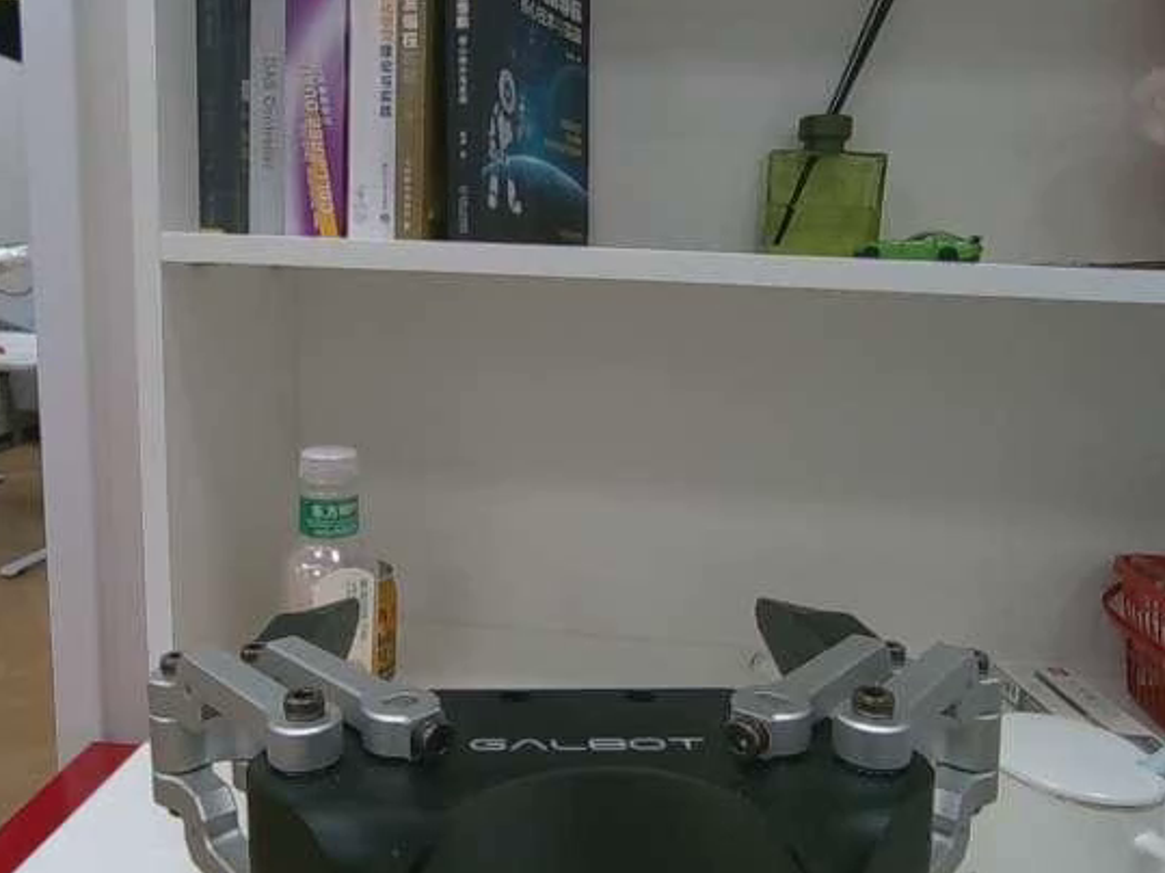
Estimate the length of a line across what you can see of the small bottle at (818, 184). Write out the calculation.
True size ≈ 8.9 cm
Edge pixels: (766, 180), (882, 190)
Size in pixels = √((882 − 766)² + (190 − 180)²) = 116 px
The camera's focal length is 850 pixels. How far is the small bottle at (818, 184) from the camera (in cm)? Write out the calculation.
Distance from the camera = focal length × true size / size in pixels = 850 × 8.9 / 116 = 65.2 cm
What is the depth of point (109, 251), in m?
0.79
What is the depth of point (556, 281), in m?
0.68
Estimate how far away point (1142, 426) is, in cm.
70.8
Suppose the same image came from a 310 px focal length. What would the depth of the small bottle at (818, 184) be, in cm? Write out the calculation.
Distance from the camera = focal length × true size / size in pixels = 310 × 8.9 / 116 = 23.8 cm
